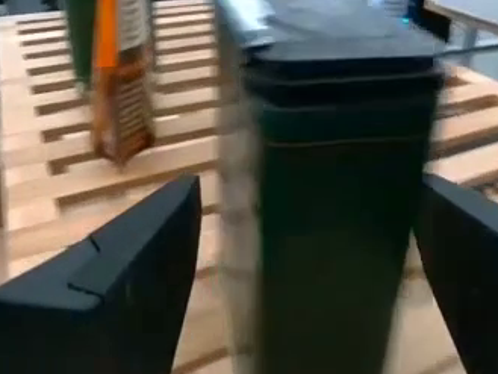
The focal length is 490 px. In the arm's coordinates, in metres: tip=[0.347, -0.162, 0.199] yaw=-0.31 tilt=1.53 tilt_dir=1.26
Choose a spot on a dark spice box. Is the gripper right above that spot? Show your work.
Dark spice box: at (330, 173)
Spot straight below the gripper: (308, 203)
Error right in the image ≈ 0.000 m
Error up in the image ≈ -0.023 m (measured in the arm's xy plane; from this camera angle, the point appears above the landing spot)
Image right, in the arm's axes = (cos(yaw), sin(yaw)) = (cos(-0.31), sin(-0.31)) = (0.952, -0.305)
Image up, in the arm's axes = (-sin(yaw), cos(yaw)) = (0.305, 0.952)
Move = error right × image right + error up × image up = 0.000 × (0.952, -0.305) + (-0.023) × (0.305, 0.952) = (-0.007, -0.022) m
Target = tip + move = (0.347, -0.162) + (-0.007, -0.022) = (0.340, -0.184) m
Distance to move = √((-0.007)² + (-0.022)²) = 0.023 m
Lined up (within 0.02 m)? 0.023 ≥ 0.02, so no
